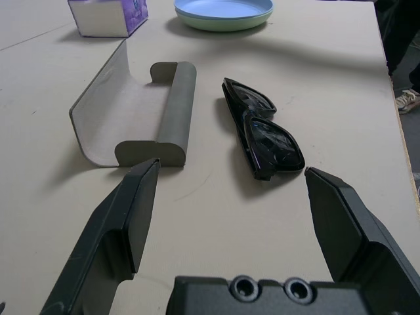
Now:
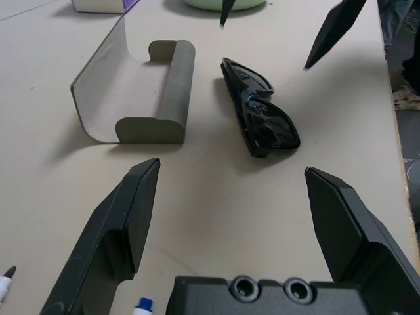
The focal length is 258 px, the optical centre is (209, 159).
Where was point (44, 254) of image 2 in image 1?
[37, 287]
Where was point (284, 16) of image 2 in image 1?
[284, 36]
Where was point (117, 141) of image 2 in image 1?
[117, 164]
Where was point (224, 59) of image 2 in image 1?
[225, 79]
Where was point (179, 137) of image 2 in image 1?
[180, 160]
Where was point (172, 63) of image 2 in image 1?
[173, 85]
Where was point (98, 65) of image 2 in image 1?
[98, 88]
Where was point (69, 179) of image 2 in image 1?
[66, 205]
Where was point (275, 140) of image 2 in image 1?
[278, 160]
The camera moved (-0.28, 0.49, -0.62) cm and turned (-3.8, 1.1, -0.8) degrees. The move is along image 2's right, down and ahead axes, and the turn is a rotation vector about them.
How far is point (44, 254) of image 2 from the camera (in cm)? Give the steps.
Same point in image 1: (37, 287)
Lens distortion: small
Without the rotation = (37, 287) rotated by (3.8, -1.1, 0.8) degrees = (33, 265)
Disparity in x = 33 - 44 = -11 px
Pixels from centre = 33 - 209 = -176 px
Depth = (focal length · move right - pixels from centre · move ahead) / disparity = (258 · (-0.28) - (-176) · (-0.62)) / (-11) = (-72.24 - 109.12) / (-11) = -181.36 / (-11) = 16.5 cm
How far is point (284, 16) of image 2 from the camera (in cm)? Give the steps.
Same point in image 1: (284, 36)
Lens distortion: small
Without the rotation = (284, 36) rotated by (3.8, -1.1, 0.8) degrees = (283, 16)
Disparity in x = 283 - 284 = -1 px, too small to triangulate
Depth ≈ 43.9 cm
